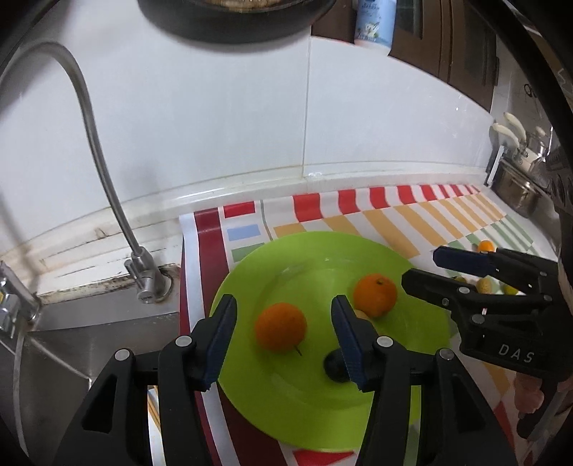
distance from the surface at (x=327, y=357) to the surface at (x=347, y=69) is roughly 32.5 centimetres
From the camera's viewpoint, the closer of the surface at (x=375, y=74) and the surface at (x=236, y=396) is the surface at (x=236, y=396).
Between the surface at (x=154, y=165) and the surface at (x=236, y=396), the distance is 25.7 centimetres.
